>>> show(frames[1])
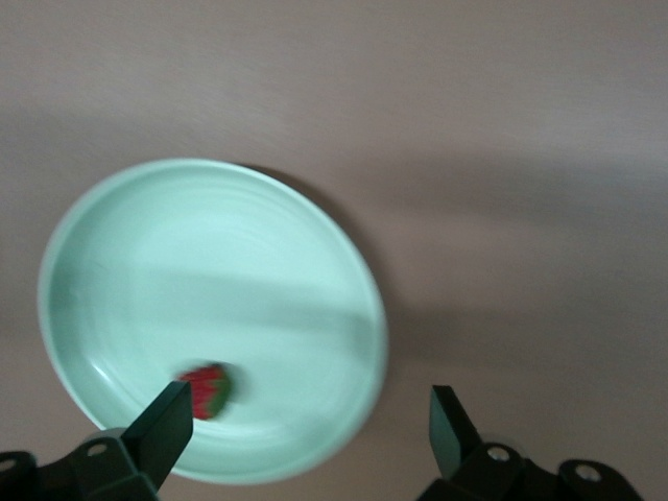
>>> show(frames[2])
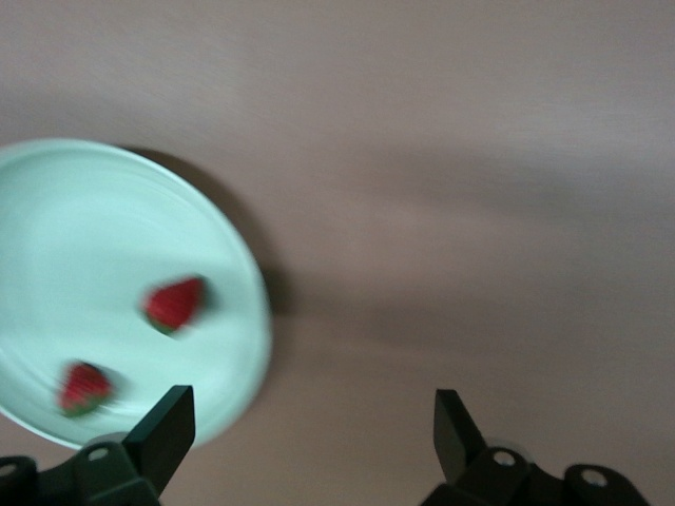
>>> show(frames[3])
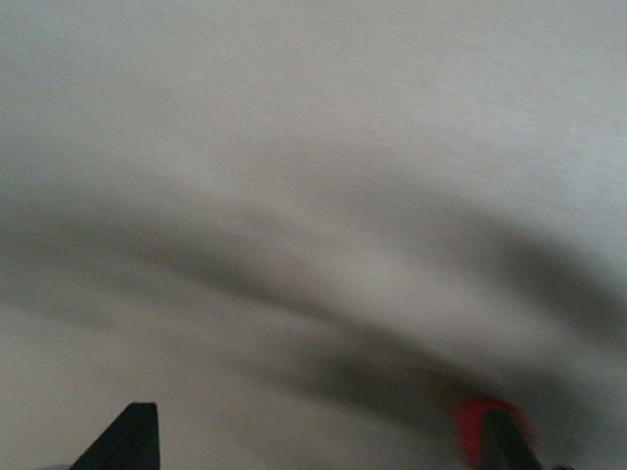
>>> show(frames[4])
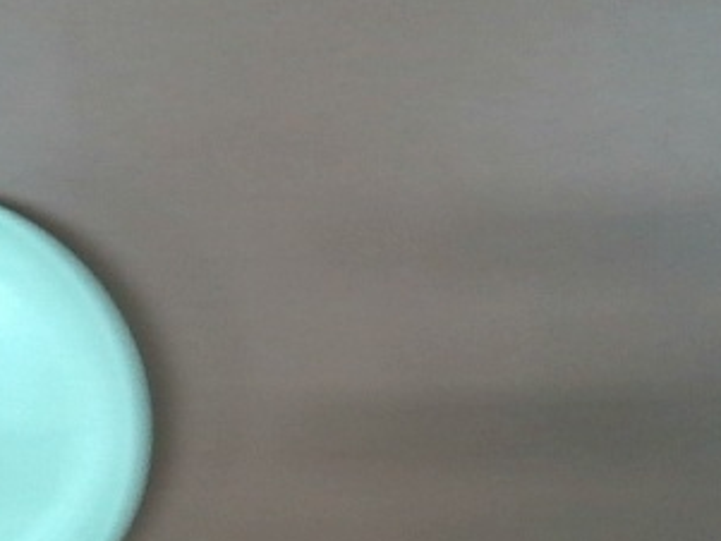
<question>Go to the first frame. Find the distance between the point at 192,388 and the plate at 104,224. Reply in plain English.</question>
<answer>Measured in 3D, the distance from the point at 192,388 to the plate at 104,224 is 11.5 centimetres.</answer>
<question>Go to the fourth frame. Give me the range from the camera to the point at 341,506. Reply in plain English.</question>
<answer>Seen from the camera, the point at 341,506 lies at a depth of 41.1 centimetres.</answer>
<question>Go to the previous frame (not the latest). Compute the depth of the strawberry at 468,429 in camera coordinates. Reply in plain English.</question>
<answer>The camera is separated from the strawberry at 468,429 by 23.5 centimetres.</answer>
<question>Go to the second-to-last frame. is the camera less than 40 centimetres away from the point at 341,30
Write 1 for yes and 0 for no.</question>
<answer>1</answer>
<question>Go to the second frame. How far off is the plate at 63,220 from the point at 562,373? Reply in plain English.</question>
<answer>Straight-line distance, the point at 562,373 to the plate at 63,220: 33.2 centimetres.</answer>
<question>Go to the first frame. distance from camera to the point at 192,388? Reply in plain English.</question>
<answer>The estimated depth of the point at 192,388 from the camera is 26.1 centimetres.</answer>
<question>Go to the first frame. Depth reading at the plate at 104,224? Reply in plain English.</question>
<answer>The plate at 104,224 has a depth from the camera of 23.4 centimetres.</answer>
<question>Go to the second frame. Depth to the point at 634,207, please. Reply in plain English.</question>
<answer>The point at 634,207 has a depth from the camera of 23.7 centimetres.</answer>
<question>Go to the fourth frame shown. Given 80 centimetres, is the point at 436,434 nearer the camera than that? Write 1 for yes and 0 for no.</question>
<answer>1</answer>
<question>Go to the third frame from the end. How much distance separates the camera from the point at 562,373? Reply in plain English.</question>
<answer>The point at 562,373 is at a depth of 27.0 centimetres.</answer>
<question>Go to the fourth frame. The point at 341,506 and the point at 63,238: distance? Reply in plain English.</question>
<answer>The straight-line distance between the point at 341,506 and the point at 63,238 is 17.0 centimetres.</answer>
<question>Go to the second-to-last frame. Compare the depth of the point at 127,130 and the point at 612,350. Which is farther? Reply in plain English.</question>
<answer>Between the point at 127,130 and the point at 612,350, the object deeper in the scene is the point at 612,350.</answer>
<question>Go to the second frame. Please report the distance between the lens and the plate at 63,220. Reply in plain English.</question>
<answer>The range from the camera to the plate at 63,220 is 24.5 centimetres.</answer>
